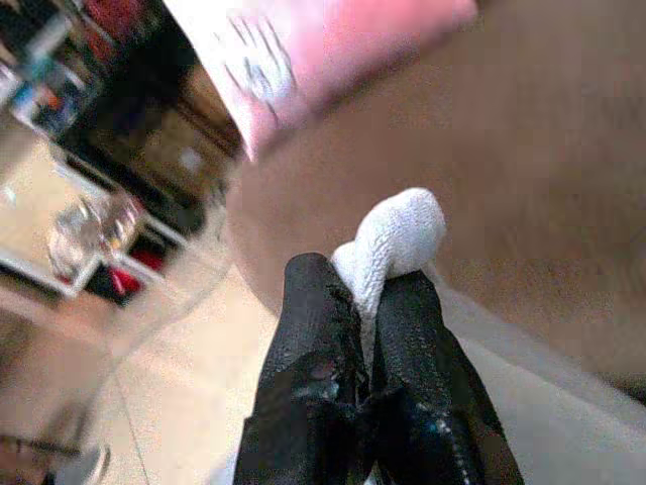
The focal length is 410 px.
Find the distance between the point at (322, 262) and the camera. 8 cm.
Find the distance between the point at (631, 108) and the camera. 20 cm.
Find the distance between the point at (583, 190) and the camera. 20 cm.
